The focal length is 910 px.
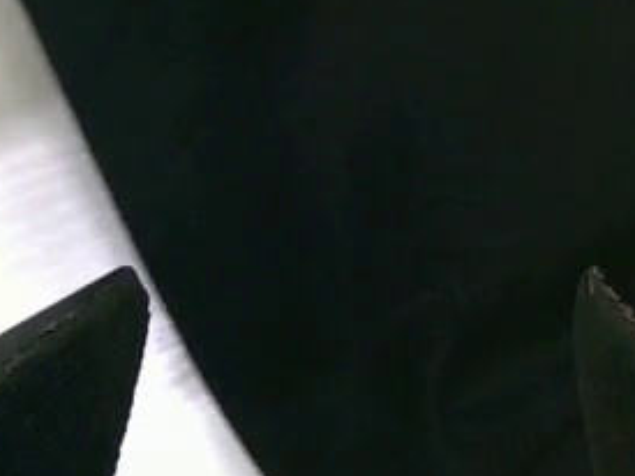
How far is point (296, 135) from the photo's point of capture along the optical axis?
20.6 centimetres

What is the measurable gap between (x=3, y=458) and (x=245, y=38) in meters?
0.116

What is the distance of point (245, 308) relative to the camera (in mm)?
216

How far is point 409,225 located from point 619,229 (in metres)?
0.070

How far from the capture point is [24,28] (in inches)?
7.06

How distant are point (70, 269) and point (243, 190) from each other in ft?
0.133

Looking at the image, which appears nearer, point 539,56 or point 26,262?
point 26,262

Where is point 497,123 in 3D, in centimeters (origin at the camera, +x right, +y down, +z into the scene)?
(4.6, -2.9, 22.8)

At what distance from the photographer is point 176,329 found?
0.211 meters

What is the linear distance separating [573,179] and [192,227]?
0.106 m

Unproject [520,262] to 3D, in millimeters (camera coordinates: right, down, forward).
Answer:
(55, 6, 244)

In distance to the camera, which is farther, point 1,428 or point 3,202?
point 3,202

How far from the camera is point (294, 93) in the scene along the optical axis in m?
0.203

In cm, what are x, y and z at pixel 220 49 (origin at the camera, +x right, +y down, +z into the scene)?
(-2.0, -4.0, 19.3)

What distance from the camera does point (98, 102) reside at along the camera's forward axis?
0.187 m

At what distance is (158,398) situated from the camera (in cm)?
21.7

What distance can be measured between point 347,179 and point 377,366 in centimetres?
5.2

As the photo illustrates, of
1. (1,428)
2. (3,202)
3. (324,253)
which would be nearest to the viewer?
(1,428)

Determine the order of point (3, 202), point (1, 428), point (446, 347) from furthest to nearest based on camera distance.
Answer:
point (446, 347) → point (3, 202) → point (1, 428)

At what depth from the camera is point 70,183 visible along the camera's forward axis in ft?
0.632

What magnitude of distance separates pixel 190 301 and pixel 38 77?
0.060 metres

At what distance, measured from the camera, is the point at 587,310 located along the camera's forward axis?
0.138m

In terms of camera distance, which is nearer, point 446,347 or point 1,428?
point 1,428
